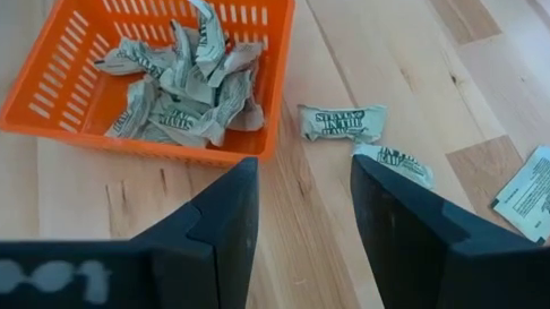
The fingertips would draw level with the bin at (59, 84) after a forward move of 0.129 meters.
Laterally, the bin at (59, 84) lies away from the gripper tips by 0.150 meters left.
